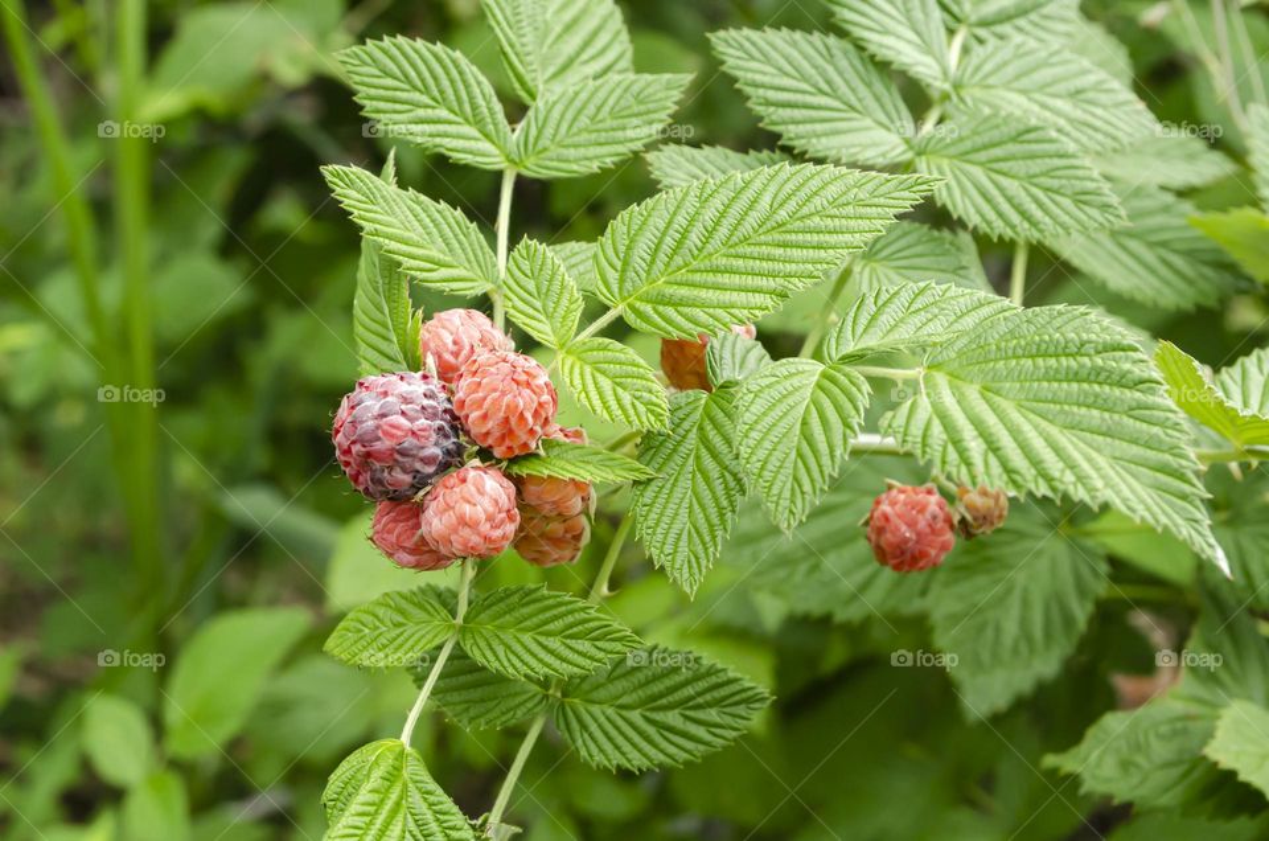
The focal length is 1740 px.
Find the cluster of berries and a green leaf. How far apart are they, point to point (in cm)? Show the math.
Cluster of berries: pixel (436, 447), depth ≈ 21.3 cm
Green leaf: pixel (1037, 406), depth ≈ 20.8 cm
Difference across the image ≈ 7.2 cm
Depth difference = 21.3 - 20.8 = 0.5 cm
Straight-line distance = √(difference across the image² + depth difference²) = √(7.2² + 0.5²) = 7.2 cm
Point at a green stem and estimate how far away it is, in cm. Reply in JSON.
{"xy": [442, 653], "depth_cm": 22.0}
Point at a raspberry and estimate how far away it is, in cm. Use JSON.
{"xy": [395, 434], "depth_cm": 20.7}
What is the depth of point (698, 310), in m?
0.216
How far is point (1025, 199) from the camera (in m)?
0.249
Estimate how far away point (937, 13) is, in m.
0.268
